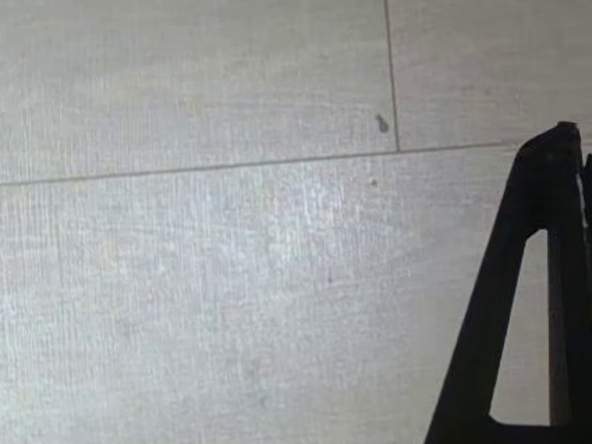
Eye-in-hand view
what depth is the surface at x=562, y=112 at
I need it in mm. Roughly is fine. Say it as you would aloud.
Five hundred thirty-six millimetres.
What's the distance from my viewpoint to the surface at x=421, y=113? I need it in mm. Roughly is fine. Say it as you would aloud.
Five hundred fifty-eight millimetres.
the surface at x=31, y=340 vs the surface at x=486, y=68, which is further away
The surface at x=31, y=340.
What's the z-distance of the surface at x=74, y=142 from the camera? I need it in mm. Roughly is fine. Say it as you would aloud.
Six hundred fourteen millimetres.
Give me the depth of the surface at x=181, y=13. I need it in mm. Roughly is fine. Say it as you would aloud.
Five hundred ninety-one millimetres.
